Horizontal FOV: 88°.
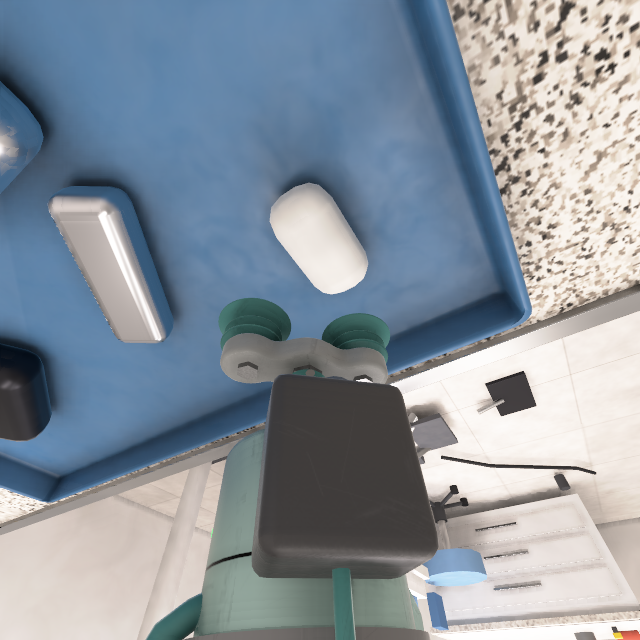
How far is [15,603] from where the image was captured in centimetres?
203.0

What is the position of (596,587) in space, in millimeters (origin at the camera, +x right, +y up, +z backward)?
(1806, -1747, -2144)

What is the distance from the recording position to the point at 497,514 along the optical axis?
2691mm

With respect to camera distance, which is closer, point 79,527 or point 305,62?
point 305,62

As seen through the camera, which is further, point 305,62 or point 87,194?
point 87,194

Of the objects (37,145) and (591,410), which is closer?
(37,145)

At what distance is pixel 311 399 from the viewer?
0.07 m

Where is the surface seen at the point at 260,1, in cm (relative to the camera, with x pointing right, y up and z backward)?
(-3.3, 17.5, -18.0)

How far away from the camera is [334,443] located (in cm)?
6.5

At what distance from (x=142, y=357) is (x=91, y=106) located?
0.791 feet

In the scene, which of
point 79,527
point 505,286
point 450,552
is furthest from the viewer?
point 79,527

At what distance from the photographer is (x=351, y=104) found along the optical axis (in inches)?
8.29

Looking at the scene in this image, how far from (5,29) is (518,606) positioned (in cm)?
339.5

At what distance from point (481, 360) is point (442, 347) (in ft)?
0.32

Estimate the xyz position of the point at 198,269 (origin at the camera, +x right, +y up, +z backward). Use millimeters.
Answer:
(-108, 45, -291)

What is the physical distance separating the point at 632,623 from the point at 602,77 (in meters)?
3.27

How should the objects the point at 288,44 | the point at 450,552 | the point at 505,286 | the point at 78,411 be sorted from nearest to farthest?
the point at 288,44 → the point at 505,286 → the point at 78,411 → the point at 450,552

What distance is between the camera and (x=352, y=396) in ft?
0.24

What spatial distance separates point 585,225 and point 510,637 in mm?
3537

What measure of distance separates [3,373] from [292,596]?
401mm

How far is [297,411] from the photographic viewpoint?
6.9cm

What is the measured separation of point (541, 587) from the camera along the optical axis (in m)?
2.28

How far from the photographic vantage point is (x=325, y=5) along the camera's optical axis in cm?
18.1
